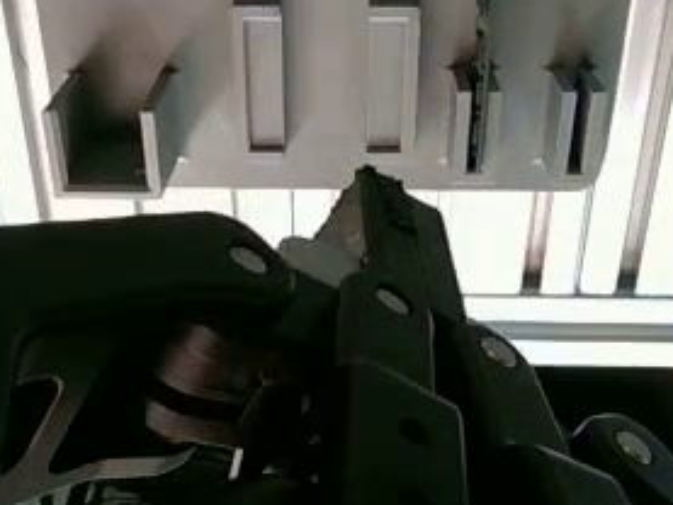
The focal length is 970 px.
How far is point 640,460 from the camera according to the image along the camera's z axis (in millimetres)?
122

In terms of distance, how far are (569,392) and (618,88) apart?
111.4 cm

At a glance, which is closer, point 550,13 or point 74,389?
point 74,389

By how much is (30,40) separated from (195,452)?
28.1 cm

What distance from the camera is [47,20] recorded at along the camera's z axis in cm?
34.6

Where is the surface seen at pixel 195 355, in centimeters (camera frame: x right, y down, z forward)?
(-1.6, 1.2, 11.0)

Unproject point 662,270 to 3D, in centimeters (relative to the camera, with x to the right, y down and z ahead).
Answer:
(13.5, 0.8, 40.1)

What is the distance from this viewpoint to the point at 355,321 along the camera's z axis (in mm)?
116

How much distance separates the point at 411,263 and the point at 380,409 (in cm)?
5.0

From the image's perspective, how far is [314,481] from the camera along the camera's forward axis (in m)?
0.093

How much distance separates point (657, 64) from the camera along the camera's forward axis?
0.357 m

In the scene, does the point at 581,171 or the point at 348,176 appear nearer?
the point at 581,171

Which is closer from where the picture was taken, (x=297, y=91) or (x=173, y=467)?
(x=173, y=467)

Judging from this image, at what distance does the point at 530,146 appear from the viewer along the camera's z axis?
0.366m

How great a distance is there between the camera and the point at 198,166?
37.4cm

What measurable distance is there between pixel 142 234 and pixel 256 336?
0.70 inches

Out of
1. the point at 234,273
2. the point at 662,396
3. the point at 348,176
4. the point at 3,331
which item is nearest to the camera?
the point at 3,331

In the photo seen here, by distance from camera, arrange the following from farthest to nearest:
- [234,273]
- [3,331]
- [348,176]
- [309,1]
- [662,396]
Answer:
[662,396] > [348,176] > [309,1] > [234,273] > [3,331]

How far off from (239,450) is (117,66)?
26.8 cm

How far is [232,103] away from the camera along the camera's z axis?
0.360m

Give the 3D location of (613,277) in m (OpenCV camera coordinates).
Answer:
(0.115, 0.011, 0.402)

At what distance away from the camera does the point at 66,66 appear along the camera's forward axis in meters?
0.355

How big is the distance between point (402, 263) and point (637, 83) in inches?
9.80
